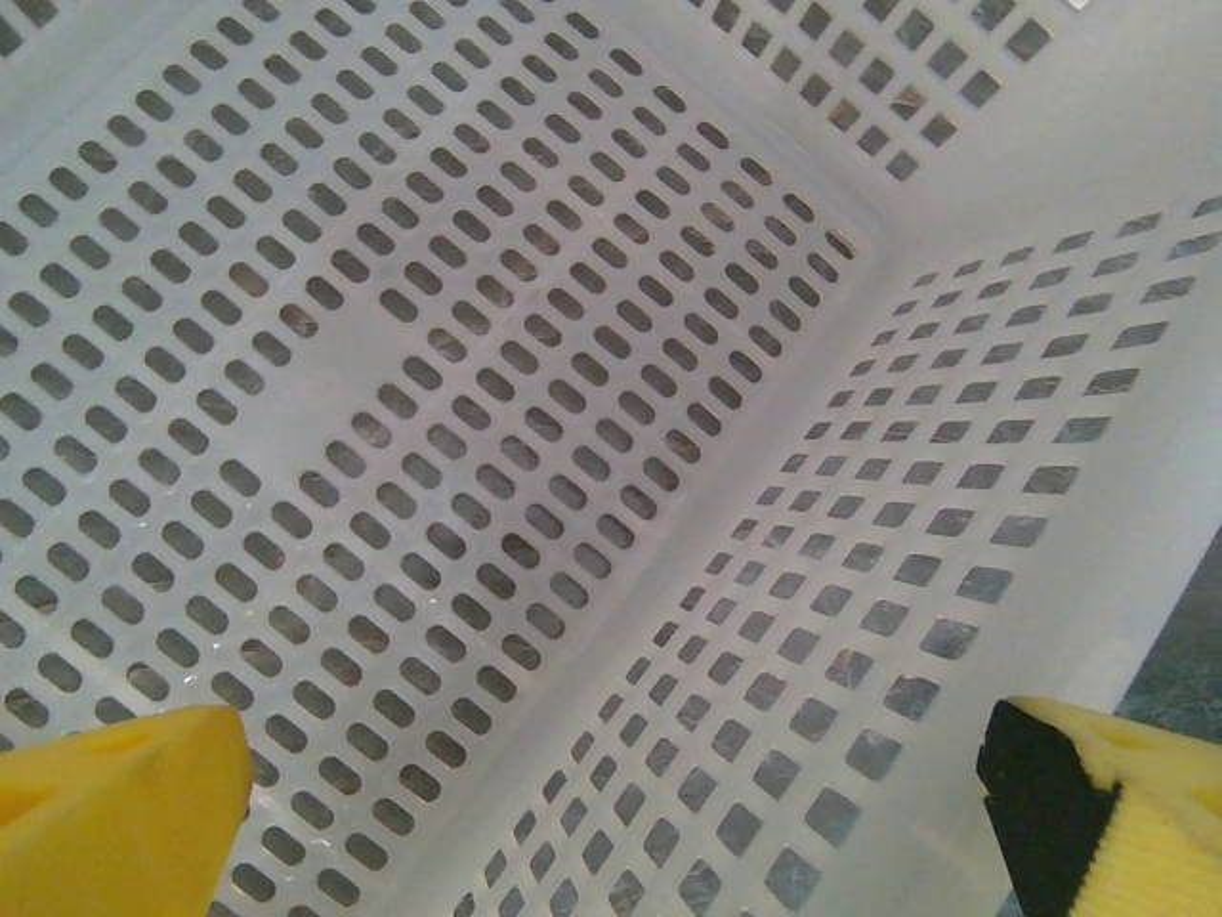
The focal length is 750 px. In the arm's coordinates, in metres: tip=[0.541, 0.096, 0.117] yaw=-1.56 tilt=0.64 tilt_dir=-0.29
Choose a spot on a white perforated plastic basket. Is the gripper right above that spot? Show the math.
White perforated plastic basket: pixel (613, 411)
Spot straight below the gripper: (534, 659)
Offset right in the image ≈ 0.021 m
Offset up in the image ≈ 0.063 m
Image right, in the arm's axes = (cos(yaw), sin(yaw)) = (cos(-1.56), sin(-1.56)) = (0.011, -1.000)
Image up, in the arm's axes = (-sin(yaw), cos(yaw)) = (1.000, 0.011)
Move = offset right * image right + offset up * image up = 0.021 * (0.011, -1.000) + 0.063 * (1.000, 0.011) = (0.063, -0.020) m
Target = tip + move = (0.541, 0.096) + (0.063, -0.020) = (0.604, 0.076) m
Length of the move = sqrt(0.063^2 + (-0.020)^2) = 0.066 m
Lined up (within 0.02 m)? 0.066 >= 0.02, so no
